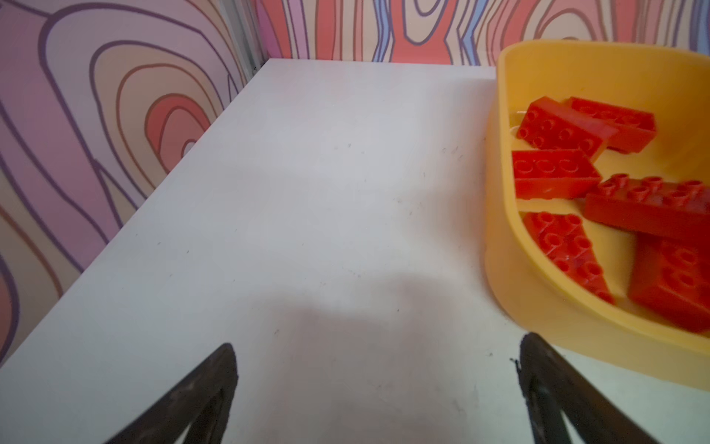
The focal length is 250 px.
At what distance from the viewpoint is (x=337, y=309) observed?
0.530 ft

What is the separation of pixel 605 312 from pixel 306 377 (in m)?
0.139

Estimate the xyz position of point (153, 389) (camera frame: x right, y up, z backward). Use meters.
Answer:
(-0.116, -0.091, -0.142)

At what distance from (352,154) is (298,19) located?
278 mm

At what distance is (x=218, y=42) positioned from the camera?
361mm

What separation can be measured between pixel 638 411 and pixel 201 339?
24.1cm

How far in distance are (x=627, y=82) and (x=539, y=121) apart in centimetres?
8.5

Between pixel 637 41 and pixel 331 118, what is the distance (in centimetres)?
41.0

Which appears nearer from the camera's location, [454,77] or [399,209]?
[399,209]

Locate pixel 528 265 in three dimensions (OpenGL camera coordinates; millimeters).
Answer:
(76, -20, -110)

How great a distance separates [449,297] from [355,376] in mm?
73

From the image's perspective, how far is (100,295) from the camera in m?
0.177

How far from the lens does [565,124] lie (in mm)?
208

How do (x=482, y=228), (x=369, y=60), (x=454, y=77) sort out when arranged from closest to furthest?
1. (x=482, y=228)
2. (x=454, y=77)
3. (x=369, y=60)

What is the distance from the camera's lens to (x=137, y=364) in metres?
0.150

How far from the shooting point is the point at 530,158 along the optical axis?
0.200m

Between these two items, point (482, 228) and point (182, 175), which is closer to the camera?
point (482, 228)

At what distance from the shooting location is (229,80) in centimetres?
39.1

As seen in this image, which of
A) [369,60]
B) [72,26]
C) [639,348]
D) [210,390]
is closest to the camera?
[210,390]

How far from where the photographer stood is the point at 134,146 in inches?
10.68

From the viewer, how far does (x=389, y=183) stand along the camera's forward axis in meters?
0.220

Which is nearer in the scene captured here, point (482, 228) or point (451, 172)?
point (482, 228)

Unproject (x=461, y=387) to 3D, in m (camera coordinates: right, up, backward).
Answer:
(0.056, -0.085, -0.134)
